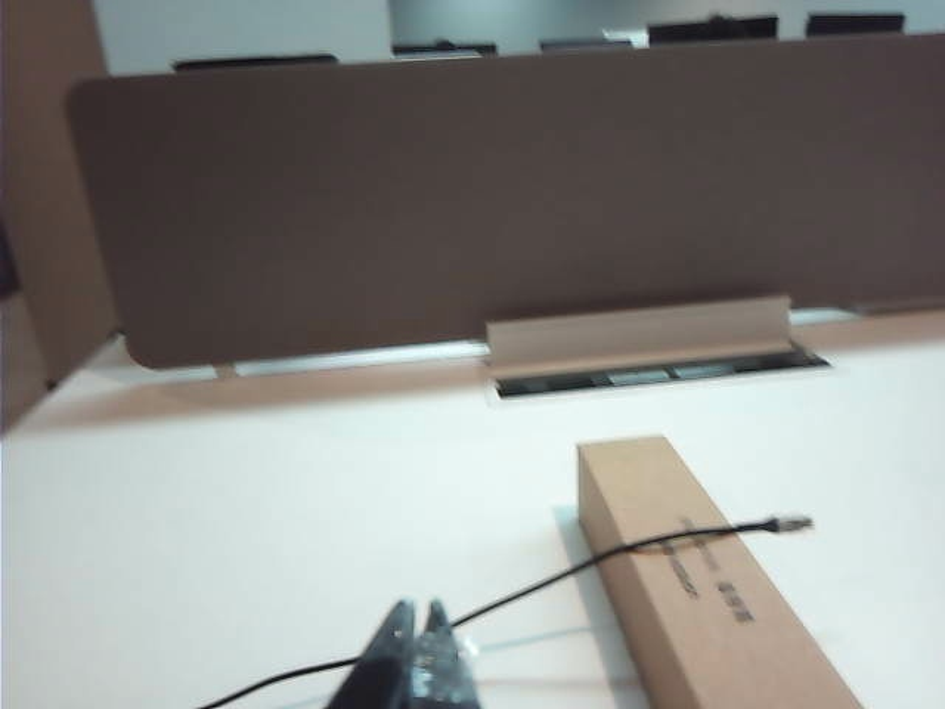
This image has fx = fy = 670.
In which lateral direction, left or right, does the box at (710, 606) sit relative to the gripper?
Right
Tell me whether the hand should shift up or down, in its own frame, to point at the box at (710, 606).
Down
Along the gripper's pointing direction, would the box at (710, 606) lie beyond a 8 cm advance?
Yes
